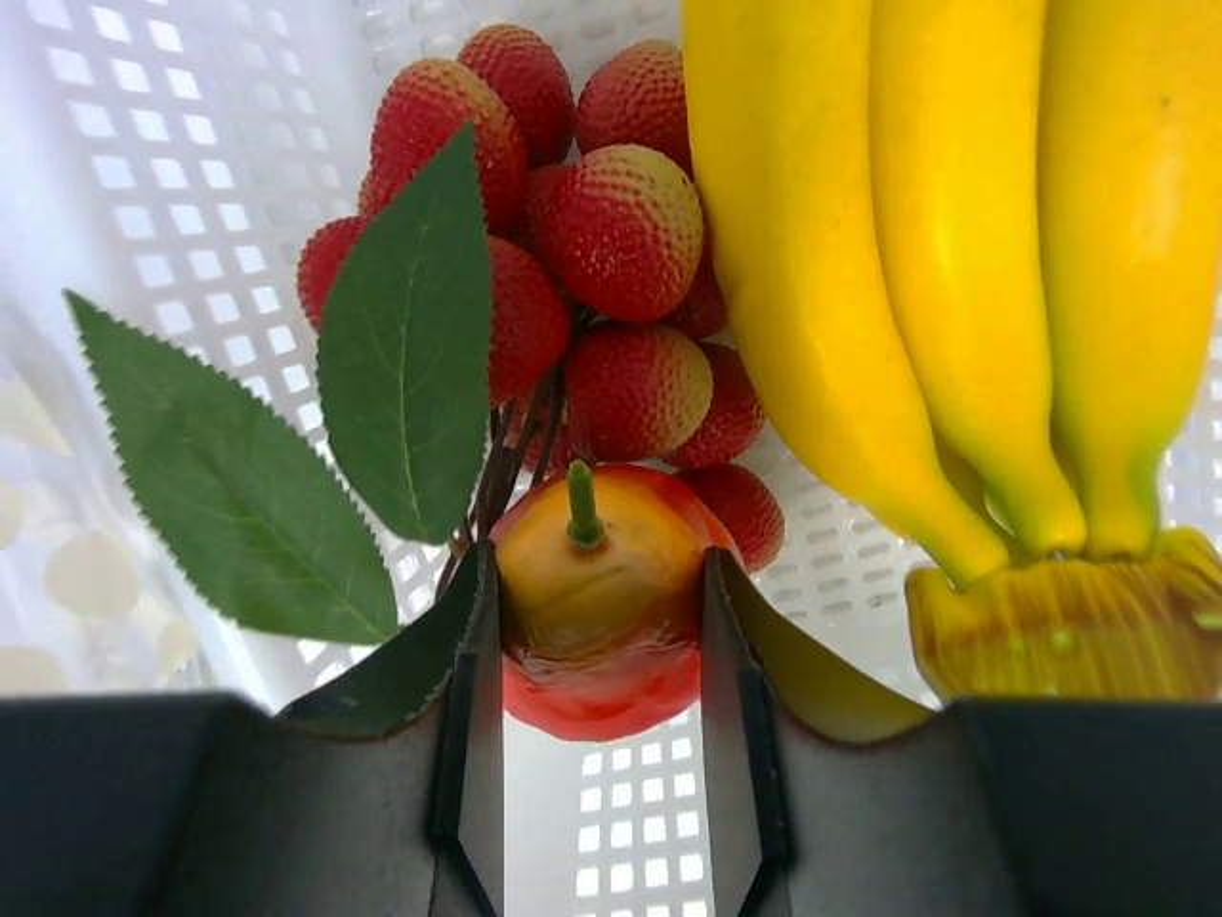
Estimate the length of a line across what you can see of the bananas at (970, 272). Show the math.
Real size ≈ 3.2 cm
Endpoints: (887, 279), (1039, 268)
Size in the image = √((1039 − 887)² + (279 − 268)²) = 152 px
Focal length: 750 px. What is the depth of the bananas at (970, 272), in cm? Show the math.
Distance = focal length × real size ÷ size in the image = 750 × 3.2 ÷ 152 = 15.8 cm
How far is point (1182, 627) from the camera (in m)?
0.135
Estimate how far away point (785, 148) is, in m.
0.151
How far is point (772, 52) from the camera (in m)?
0.143
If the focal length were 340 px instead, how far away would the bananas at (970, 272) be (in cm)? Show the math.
Distance = focal length × real size ÷ size in the image = 340 × 3.2 ÷ 152 = 7.2 cm
